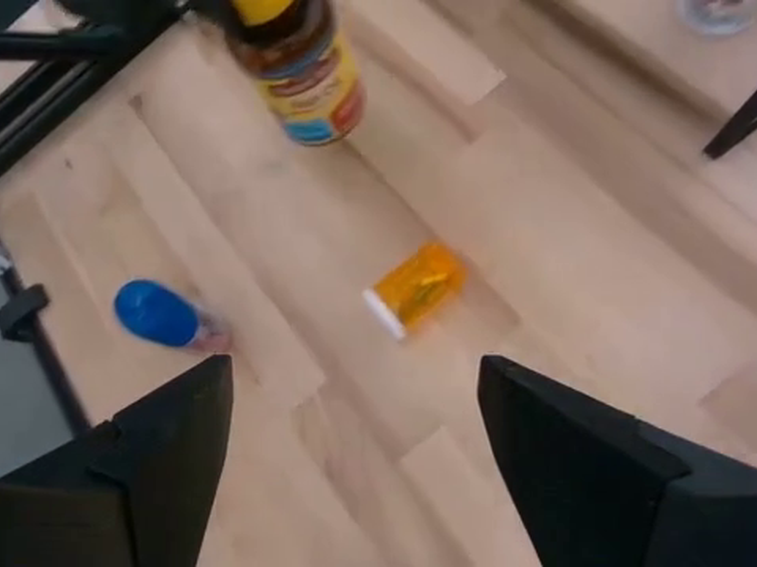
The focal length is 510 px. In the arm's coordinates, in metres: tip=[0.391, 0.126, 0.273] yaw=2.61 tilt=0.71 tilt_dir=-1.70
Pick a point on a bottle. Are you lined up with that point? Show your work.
Bottle: at (161, 317)
Where the gripper would land if lowered vertically: (455, 419)
Gap right in the picture ≈ -0.188 m
Gap up in the picture ≈ 0.068 m
Picture right, in the arm's axes = (cos(yaw), sin(yaw)) = (cos(2.61), sin(2.61)) = (-0.862, 0.507)
Picture up, in the arm's axes = (-sin(yaw), cos(yaw)) = (-0.507, -0.862)
Move = gap right × picture right + gap up × picture up = -0.188 × (-0.862, 0.507) + 0.068 × (-0.507, -0.862) = (0.128, -0.154) m
Goal = tip + move = (0.391, 0.126) + (0.128, -0.154) = (0.519, -0.028) m
Length of the move = √(0.128² + (-0.154)²) = 0.200 m
Lined up (within 0.02 m)? 0.200 ≥ 0.02, so no
